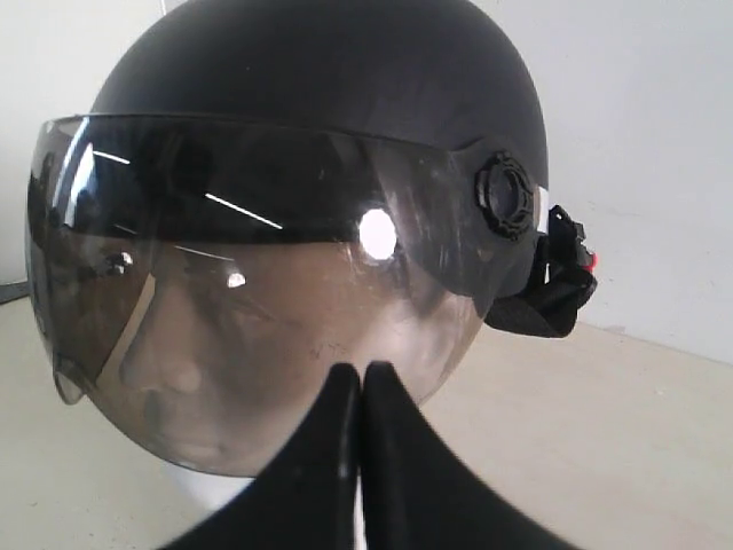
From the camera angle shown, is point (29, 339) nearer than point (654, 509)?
No

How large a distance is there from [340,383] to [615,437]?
0.514 m

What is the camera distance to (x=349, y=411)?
0.094 meters

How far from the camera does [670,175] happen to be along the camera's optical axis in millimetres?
587

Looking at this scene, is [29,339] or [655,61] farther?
[29,339]

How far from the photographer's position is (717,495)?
465mm

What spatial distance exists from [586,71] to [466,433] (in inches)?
15.48

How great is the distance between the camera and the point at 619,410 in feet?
1.865

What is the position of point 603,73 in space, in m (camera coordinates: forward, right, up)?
(0.591, 0.247, 0.184)

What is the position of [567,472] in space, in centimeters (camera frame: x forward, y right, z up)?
(49.6, 17.6, -19.3)

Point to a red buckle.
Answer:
[592, 261]

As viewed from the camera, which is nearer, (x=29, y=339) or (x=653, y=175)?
(x=653, y=175)

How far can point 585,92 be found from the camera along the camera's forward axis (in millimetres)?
609

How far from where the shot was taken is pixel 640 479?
1.588ft

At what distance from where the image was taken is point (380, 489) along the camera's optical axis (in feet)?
0.254

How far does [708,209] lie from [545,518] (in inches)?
13.75

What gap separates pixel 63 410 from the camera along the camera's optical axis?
609 millimetres

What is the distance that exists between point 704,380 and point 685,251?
0.139 meters

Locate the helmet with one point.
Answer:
(322, 79)
